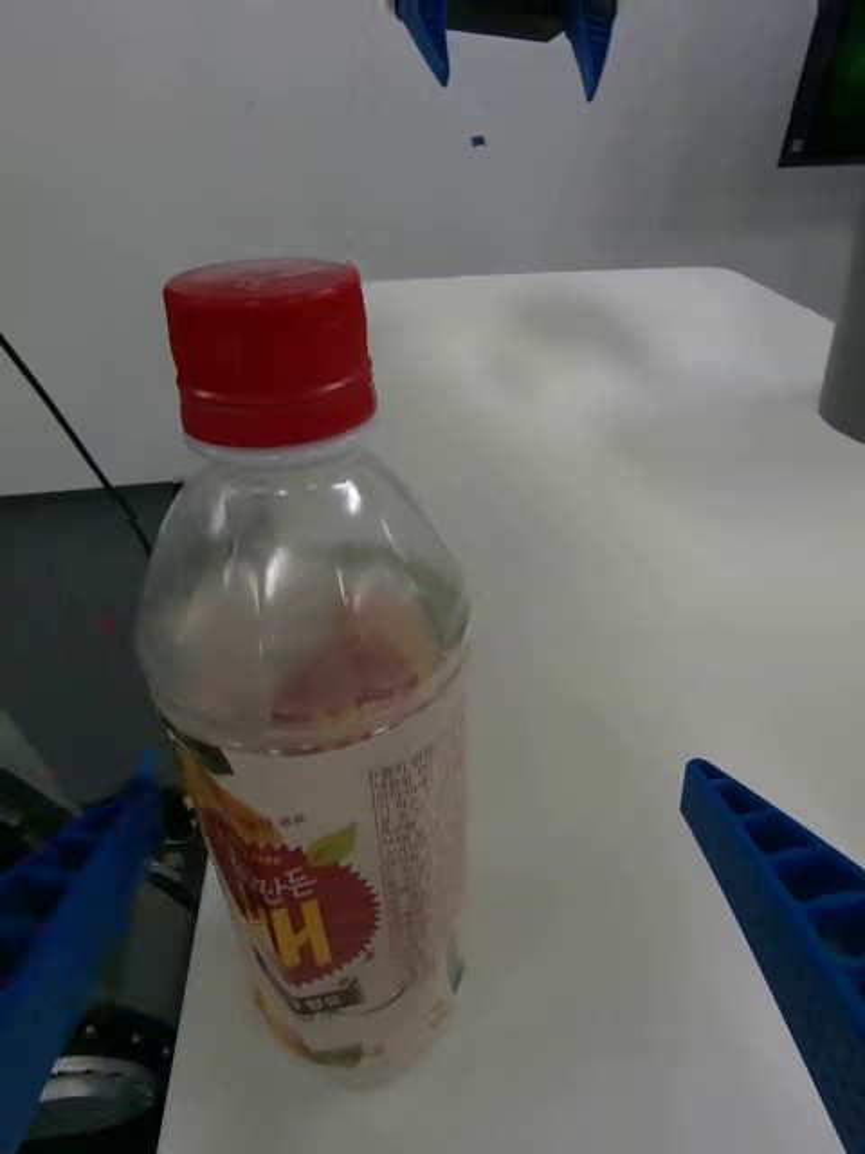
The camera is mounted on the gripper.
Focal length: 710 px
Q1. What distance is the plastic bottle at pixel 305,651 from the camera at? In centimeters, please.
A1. It's 11.4 cm away.

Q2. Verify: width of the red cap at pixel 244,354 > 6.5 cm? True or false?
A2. False

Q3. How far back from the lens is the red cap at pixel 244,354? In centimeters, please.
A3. About 9.9 cm from the camera.

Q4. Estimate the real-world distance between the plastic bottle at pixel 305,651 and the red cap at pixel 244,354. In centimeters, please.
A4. I get 4.6 cm.

